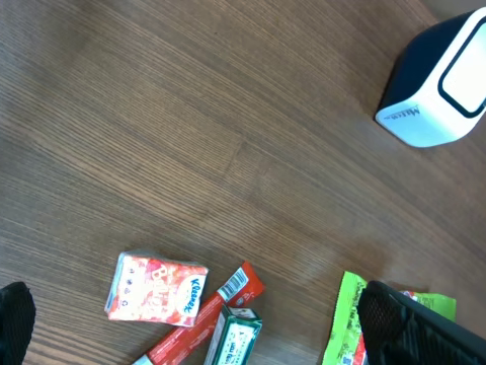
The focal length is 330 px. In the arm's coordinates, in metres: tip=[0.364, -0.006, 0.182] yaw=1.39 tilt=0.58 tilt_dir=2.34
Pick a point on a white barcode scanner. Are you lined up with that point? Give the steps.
White barcode scanner: at (457, 64)
Where the gripper would land: (114, 224)
Error right in the image ≈ 0.321 m
Error up in the image ≈ 0.156 m
Image right, in the arm's axes = (cos(yaw), sin(yaw)) = (cos(1.39), sin(1.39)) = (0.180, 0.984)
Image up, in the arm's axes = (-sin(yaw), cos(yaw)) = (-0.984, 0.180)
Move = error right × image right + error up × image up = 0.321 × (0.180, 0.984) + 0.156 × (-0.984, 0.180) = (-0.096, 0.344) m
Goal = tip + move = (0.364, -0.006) + (-0.096, 0.344) = (0.268, 0.338) m
Length of the move = √((-0.096)² + 0.344²) = 0.357 m
Lined up (within 0.02 m)? 0.357 ≥ 0.02, so no
